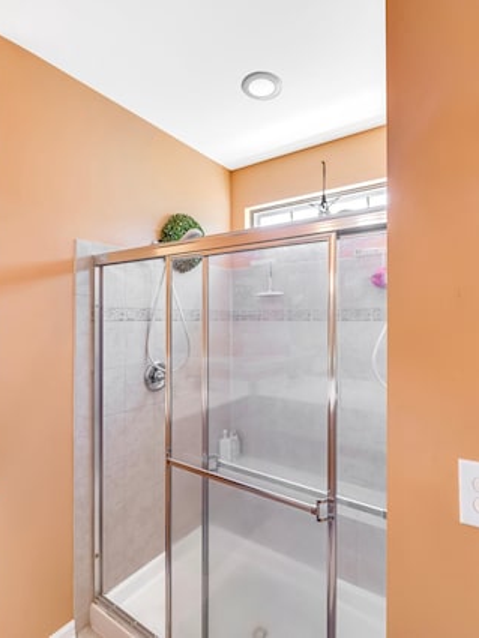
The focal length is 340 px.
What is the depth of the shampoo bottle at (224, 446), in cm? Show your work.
Opposite edges: (222, 429), (226, 460)
Actual span ≈ 16.8 cm
Span in pixels = sqrt((226 - 222)^2 + (460 - 429)^2) = 31 px
Depth = focal length * actual span / span in pixels = 340 * 16.8 / 31 = 184.3 cm
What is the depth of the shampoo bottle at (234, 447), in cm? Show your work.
Opposite edges: (234, 430), (237, 460)
Actual span ≈ 16.4 cm
Span in pixels = sqrt((237 - 234)^2 + (460 - 430)^2) = 30 px
Depth = focal length * actual span / span in pixels = 340 * 16.4 / 30 = 185.9 cm
